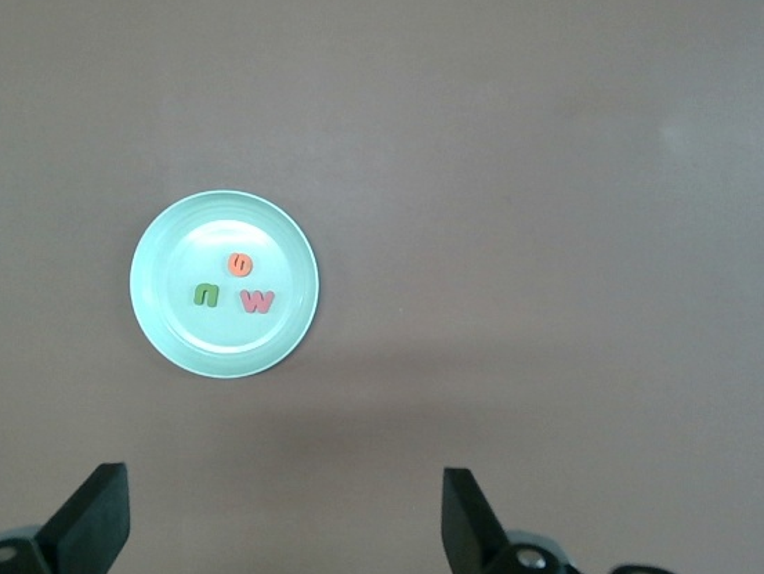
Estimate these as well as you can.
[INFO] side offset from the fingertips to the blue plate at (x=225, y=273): 93 mm to the left.
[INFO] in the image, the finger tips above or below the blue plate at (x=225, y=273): Below.
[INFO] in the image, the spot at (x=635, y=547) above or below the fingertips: Below.
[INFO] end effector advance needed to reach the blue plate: 425 mm.
